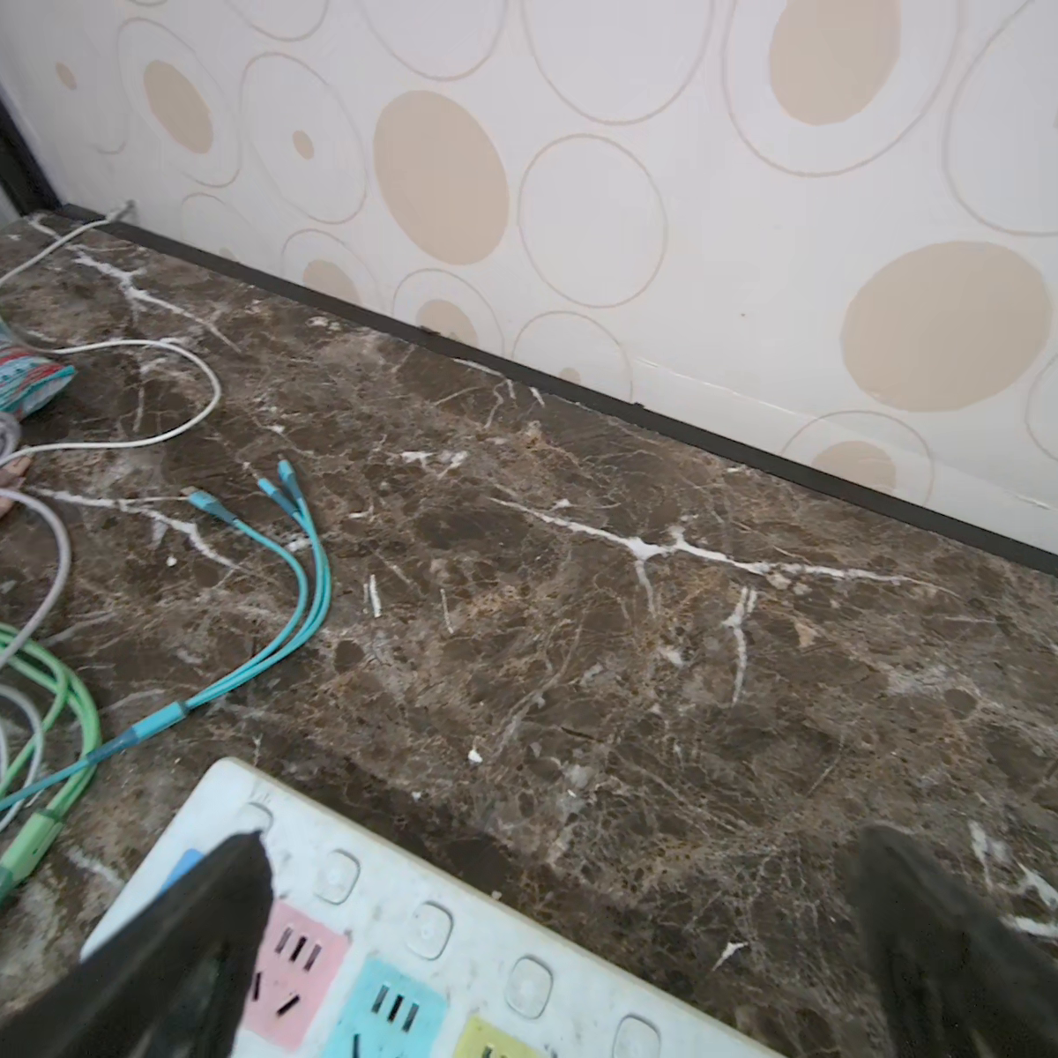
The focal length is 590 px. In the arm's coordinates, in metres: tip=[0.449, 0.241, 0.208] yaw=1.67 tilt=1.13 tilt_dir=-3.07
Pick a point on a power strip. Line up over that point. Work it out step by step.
Power strip: at (400, 967)
Going straight down, the gripper lands at: (535, 953)
Gap right in the image ≈ -0.050 m
Gap up in the image ≈ -0.004 m
Image right, in the arm's axes = (cos(yaw), sin(yaw)) = (cos(1.67), sin(1.67)) = (-0.099, 0.995)
Image up, in the arm's axes = (-sin(yaw), cos(yaw)) = (-0.995, -0.099)
Move = gap right × image right + gap up × image up = -0.050 × (-0.099, 0.995) + (-0.004) × (-0.995, -0.099) = (0.009, -0.049) m
Goal = tip + move = (0.449, 0.241) + (0.009, -0.049) = (0.458, 0.192) m
Length of the move = √(0.009² + (-0.049)²) = 0.050 m
Lined up already (within 0.02 m)? 0.050 ≥ 0.02, so no
